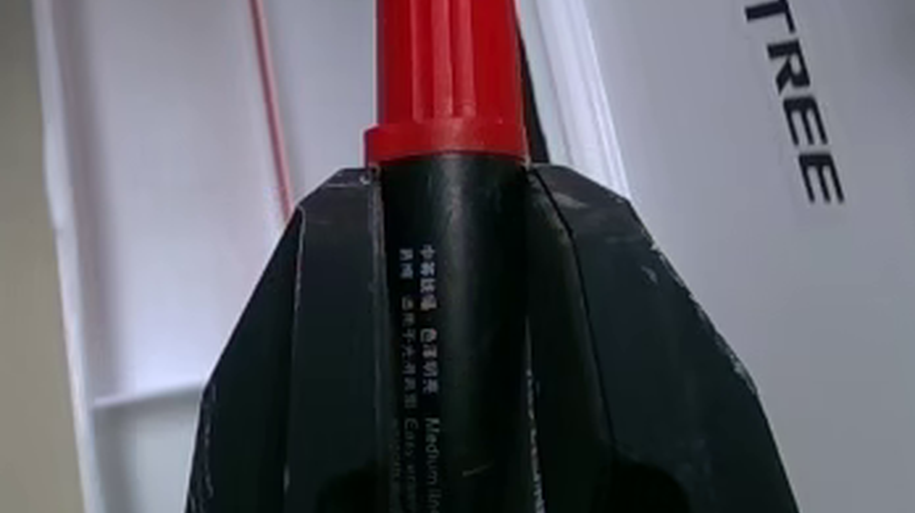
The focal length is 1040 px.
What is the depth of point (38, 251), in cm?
17.5
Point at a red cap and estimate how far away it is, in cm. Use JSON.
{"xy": [448, 27], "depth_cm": 12.4}
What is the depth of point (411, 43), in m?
0.12
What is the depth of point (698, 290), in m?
0.16
